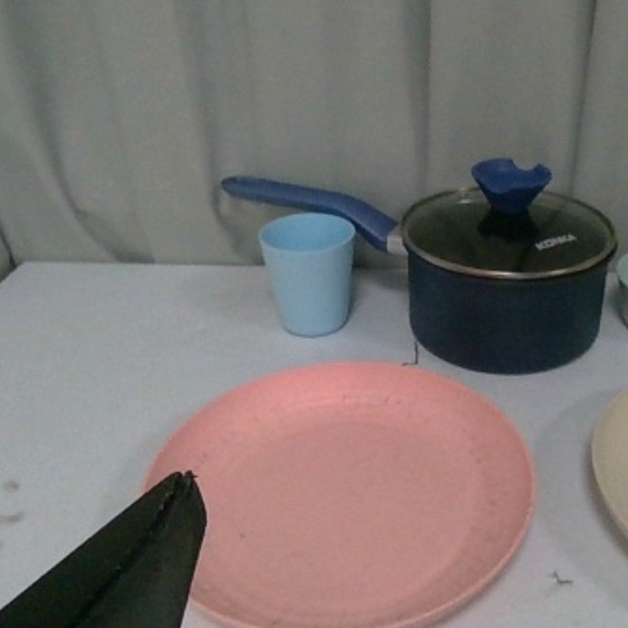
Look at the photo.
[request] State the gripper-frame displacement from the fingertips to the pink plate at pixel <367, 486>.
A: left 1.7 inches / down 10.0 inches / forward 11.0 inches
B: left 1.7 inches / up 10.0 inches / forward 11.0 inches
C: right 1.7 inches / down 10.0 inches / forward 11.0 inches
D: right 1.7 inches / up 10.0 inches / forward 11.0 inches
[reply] A
